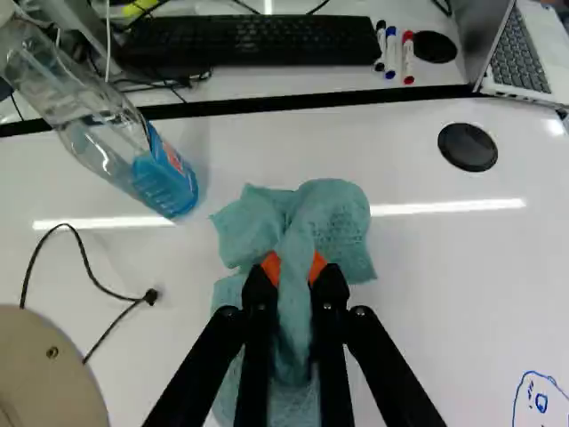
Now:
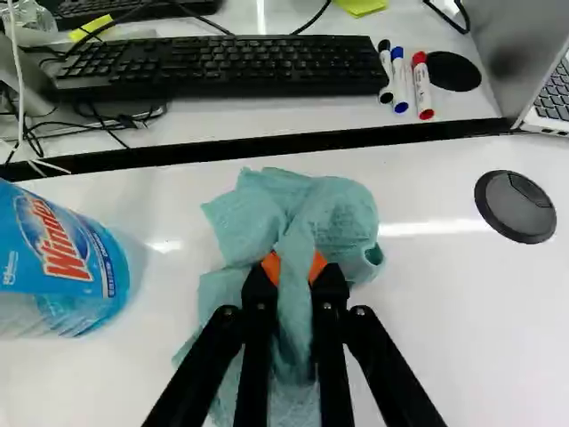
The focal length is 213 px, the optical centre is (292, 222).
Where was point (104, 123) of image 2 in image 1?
[166, 82]
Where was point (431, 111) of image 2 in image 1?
[412, 78]
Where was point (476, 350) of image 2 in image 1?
[424, 232]
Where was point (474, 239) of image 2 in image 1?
[432, 168]
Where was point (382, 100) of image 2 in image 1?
[376, 68]
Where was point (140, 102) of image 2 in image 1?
[192, 67]
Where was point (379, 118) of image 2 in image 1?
[372, 82]
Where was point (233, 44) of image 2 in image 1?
[262, 22]
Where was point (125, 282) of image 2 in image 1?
[196, 187]
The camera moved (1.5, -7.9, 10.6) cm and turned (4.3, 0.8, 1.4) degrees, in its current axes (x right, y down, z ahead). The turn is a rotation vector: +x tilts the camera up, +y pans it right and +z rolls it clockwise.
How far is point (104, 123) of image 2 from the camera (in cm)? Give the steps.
Same point in image 1: (166, 82)
Lens distortion: small
Without the rotation = (166, 82) rotated by (-4.3, -0.8, -1.4) degrees = (165, 106)
Parallax in x = 165 - 104 = 61 px
Pixels from centre = 165 - 292 = -127 px
Depth = (focal length · move right - pixels from centre · move ahead) / parallax = (213 · 1.5 - (-127) · 10.6) / 61 = (319.5 - (-1346.2)) / 61 = 1665.7 / 61 = 27.3 cm
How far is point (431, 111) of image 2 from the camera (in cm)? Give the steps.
Same point in image 1: (412, 78)
Lens distortion: small
Without the rotation = (412, 78) rotated by (-4.3, -0.8, -1.4) degrees = (400, 99)
Parallax in x = 400 - 431 = -31 px
Pixels from centre = 400 - 292 = 108 px
Depth = (focal length · move right - pixels from centre · move ahead) / parallax = (213 · 1.5 - 108 · 10.6) / (-31) = (319.5 - 1144.8) / (-31) = -825.3 / (-31) = 26.6 cm
